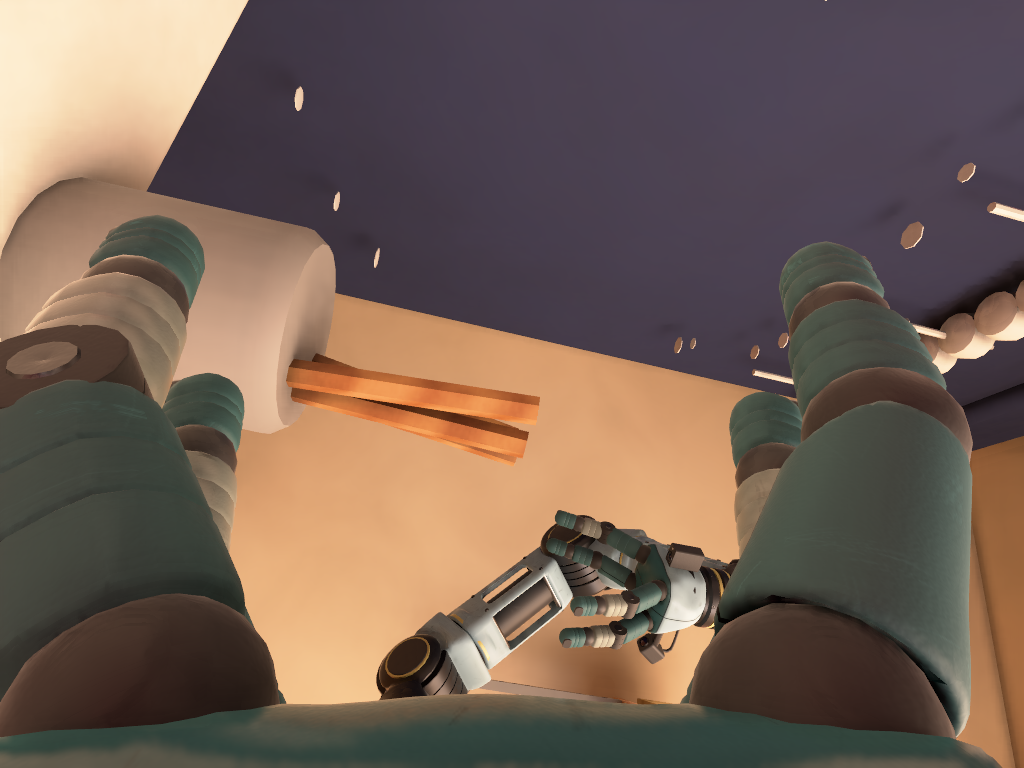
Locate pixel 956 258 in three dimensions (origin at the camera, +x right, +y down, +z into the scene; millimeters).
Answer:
(859, -243, 1109)

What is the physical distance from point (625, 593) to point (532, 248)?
900 millimetres

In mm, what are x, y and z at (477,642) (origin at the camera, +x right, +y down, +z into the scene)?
(-45, 334, 741)

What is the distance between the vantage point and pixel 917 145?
0.90 metres

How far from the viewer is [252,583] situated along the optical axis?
1.43 meters

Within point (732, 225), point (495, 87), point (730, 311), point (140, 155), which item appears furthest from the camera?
point (730, 311)

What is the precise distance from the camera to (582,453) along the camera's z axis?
172.8 centimetres

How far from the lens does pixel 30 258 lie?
10.63 inches

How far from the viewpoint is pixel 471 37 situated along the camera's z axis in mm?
847

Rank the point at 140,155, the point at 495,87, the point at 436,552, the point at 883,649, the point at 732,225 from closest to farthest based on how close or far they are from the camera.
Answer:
the point at 883,649, the point at 140,155, the point at 495,87, the point at 732,225, the point at 436,552

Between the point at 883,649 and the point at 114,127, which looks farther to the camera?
the point at 114,127

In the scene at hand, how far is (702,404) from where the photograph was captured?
187.4cm

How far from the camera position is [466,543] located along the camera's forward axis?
156.2cm

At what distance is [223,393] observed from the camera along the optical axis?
5.08 inches

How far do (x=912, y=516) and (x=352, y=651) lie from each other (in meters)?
1.56

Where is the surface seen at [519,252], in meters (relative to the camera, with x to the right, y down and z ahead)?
(0.017, -0.297, 1.294)

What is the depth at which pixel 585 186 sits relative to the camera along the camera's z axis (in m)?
1.08

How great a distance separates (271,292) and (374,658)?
4.462 ft

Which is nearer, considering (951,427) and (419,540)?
(951,427)

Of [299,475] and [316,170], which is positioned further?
[299,475]

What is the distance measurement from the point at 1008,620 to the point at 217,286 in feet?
7.56

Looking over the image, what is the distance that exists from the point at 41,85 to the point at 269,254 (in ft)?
0.41

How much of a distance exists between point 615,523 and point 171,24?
1.54m
